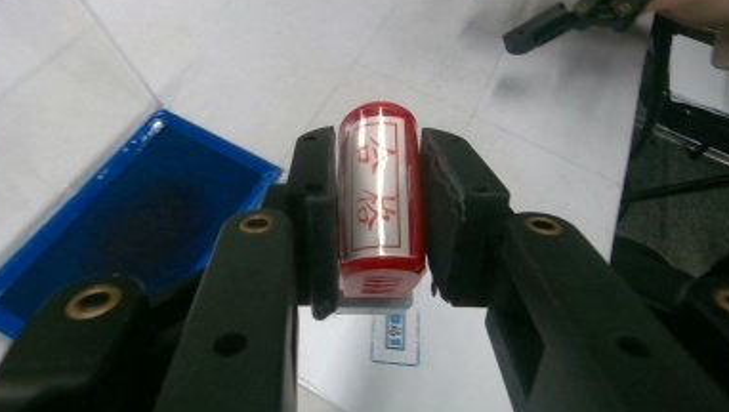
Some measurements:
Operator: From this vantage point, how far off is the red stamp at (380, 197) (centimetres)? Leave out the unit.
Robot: 10.0
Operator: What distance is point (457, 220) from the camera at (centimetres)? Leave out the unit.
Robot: 8.4
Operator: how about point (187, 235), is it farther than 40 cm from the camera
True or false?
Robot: False.
